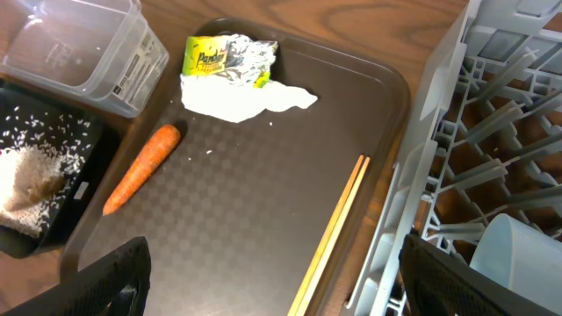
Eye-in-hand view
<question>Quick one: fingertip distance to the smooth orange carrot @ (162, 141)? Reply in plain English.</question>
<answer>Straight-line range from the fingertips to the smooth orange carrot @ (162, 141): 0.292 m.</answer>
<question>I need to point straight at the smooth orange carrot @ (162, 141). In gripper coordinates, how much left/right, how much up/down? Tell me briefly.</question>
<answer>You'd move 0.142 m left and 0.056 m down.</answer>
